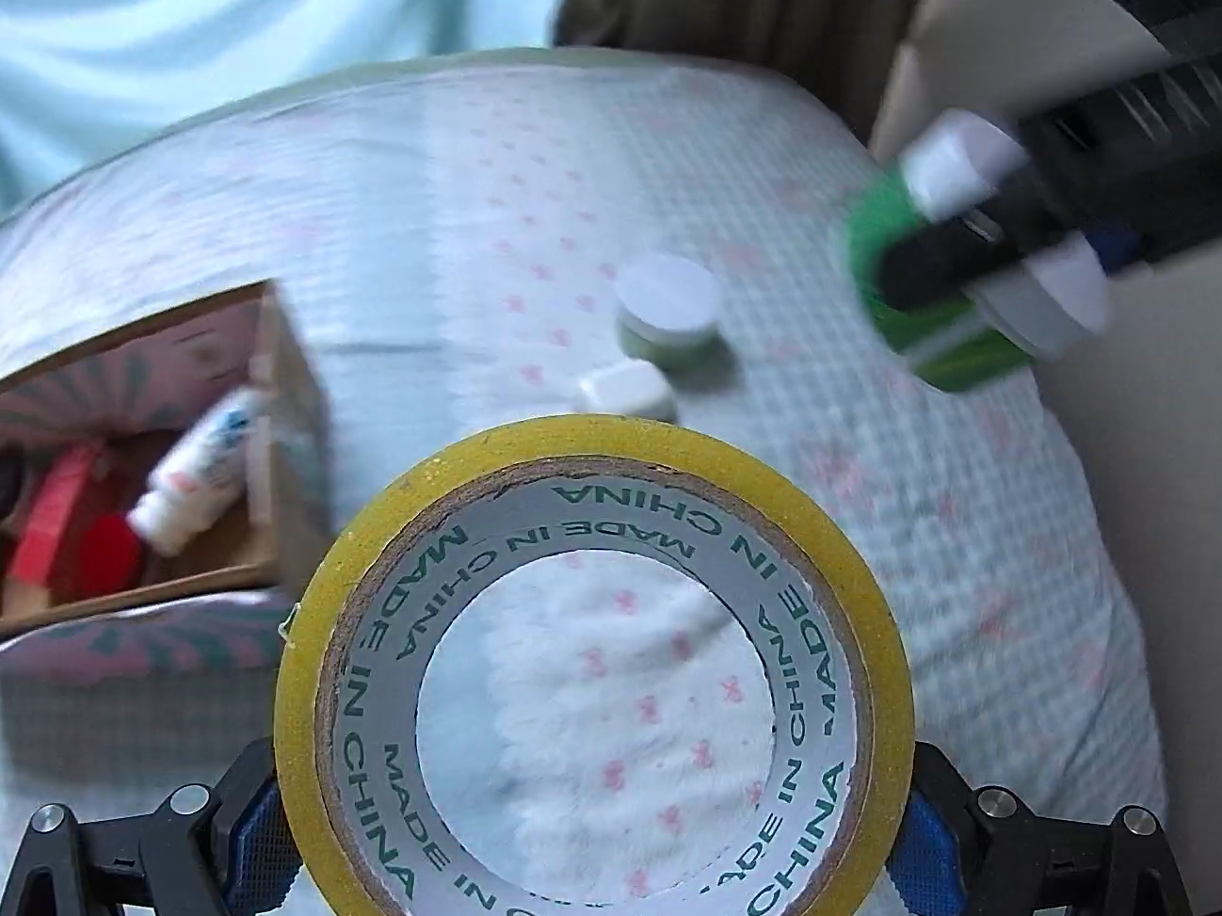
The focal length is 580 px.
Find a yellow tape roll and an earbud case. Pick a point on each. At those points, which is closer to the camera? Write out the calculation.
Yellow tape roll: pixel (593, 500), depth ~ 8.9 cm
Earbud case: pixel (626, 388), depth ~ 34.5 cm
Depths: 8.9 < 34.5
Closer to the camera: yellow tape roll
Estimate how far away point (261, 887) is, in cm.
6.4
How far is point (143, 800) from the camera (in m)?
0.230
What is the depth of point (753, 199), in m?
0.453
